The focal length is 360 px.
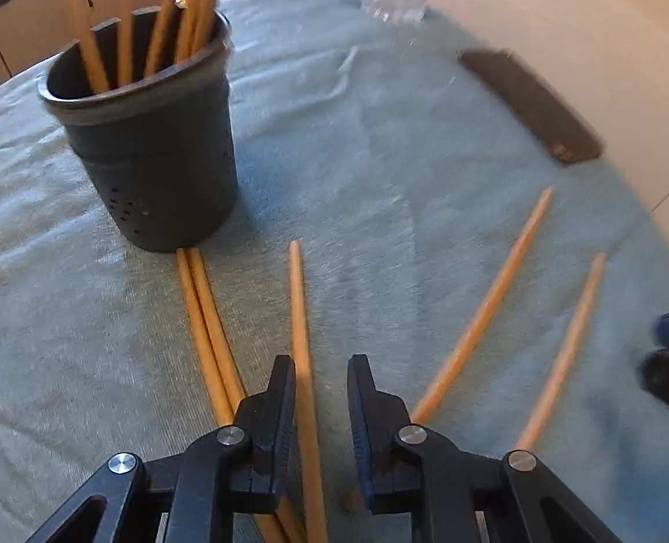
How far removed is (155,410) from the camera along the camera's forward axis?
134mm

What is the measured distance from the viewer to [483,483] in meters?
0.062

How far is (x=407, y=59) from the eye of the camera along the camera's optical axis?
285 mm

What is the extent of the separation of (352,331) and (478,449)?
81 millimetres

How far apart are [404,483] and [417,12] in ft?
1.497

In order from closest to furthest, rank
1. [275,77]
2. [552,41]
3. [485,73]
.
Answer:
[275,77]
[485,73]
[552,41]

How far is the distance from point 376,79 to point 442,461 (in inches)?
10.89

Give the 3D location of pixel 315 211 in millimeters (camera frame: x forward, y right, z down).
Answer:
(191, -10, -32)

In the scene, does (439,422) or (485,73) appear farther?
(485,73)

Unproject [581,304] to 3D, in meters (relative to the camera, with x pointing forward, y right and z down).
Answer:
(0.178, 0.150, 0.020)

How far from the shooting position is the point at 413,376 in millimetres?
153

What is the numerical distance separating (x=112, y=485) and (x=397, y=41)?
15.31 inches

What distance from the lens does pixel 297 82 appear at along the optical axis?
0.249 metres

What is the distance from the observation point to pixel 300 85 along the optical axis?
24.7 centimetres

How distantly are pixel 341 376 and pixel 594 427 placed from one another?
0.144m

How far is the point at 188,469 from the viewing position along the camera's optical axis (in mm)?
63

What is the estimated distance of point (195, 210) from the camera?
155 mm

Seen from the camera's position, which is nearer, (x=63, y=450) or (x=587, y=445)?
(x=63, y=450)

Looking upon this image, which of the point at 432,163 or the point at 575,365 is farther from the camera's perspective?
the point at 432,163

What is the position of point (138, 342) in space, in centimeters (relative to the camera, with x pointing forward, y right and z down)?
(14.7, -9.1, 3.3)

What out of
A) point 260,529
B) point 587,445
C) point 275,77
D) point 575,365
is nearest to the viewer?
point 260,529

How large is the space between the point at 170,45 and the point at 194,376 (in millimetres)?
150

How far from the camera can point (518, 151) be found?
0.783 feet
